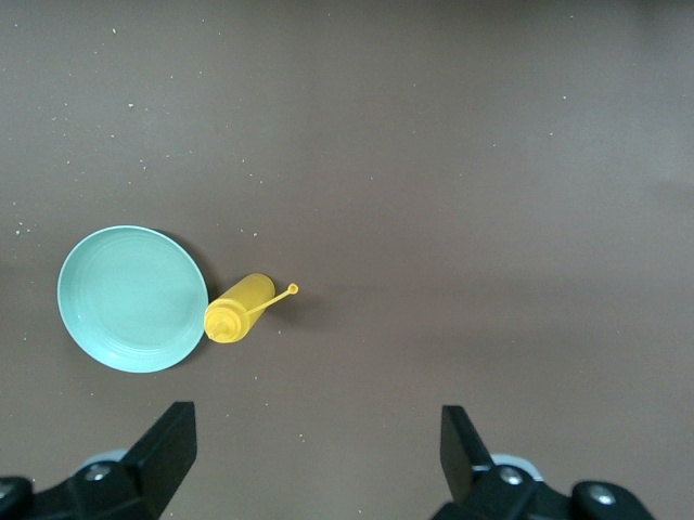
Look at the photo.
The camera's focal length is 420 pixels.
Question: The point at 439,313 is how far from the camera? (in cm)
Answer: 56.5

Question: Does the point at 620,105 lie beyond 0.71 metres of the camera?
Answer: No

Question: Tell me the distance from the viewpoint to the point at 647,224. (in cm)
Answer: 54.1

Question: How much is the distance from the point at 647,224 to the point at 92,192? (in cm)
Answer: 72.7

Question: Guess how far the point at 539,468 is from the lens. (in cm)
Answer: 60.0

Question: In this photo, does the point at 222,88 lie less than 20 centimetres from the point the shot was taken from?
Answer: No

